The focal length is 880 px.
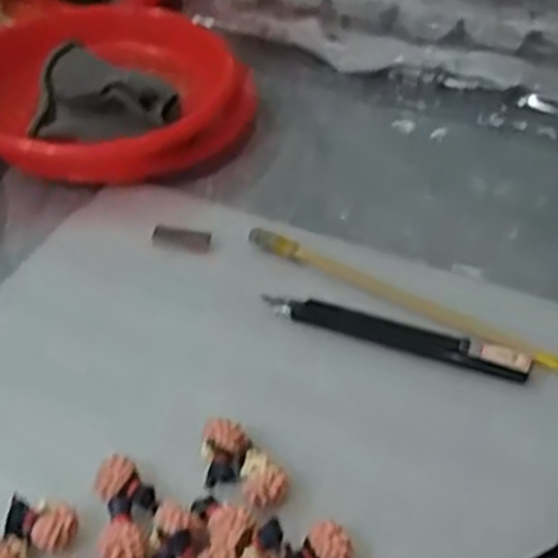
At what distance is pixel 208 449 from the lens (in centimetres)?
38.9

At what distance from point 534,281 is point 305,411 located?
0.16 metres

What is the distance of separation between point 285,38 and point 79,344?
0.29 metres

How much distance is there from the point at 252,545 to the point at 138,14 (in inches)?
15.92

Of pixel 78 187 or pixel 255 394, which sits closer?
pixel 255 394

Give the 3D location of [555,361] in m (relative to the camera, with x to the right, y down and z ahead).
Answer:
(0.136, 0.041, 0.440)

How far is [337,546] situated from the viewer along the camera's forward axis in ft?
1.15

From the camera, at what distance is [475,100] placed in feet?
1.98

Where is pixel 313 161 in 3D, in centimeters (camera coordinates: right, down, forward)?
(2.2, -7.6, 57.7)

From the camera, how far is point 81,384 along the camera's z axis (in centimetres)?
43.6

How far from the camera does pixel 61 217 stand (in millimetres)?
525

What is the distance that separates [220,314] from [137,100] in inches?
5.69

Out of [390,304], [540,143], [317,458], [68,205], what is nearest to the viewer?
[317,458]

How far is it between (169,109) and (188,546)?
0.29 meters

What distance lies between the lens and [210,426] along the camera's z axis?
1.280ft

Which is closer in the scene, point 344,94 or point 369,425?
point 369,425

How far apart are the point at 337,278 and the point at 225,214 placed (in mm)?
84

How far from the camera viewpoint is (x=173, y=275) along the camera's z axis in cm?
49.0

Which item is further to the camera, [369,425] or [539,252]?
[539,252]

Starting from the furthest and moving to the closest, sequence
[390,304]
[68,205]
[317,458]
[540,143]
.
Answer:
[540,143] > [68,205] > [390,304] > [317,458]

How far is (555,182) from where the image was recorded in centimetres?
58.4

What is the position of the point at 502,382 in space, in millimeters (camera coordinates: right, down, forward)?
(108, 51, 430)

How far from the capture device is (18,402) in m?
0.43
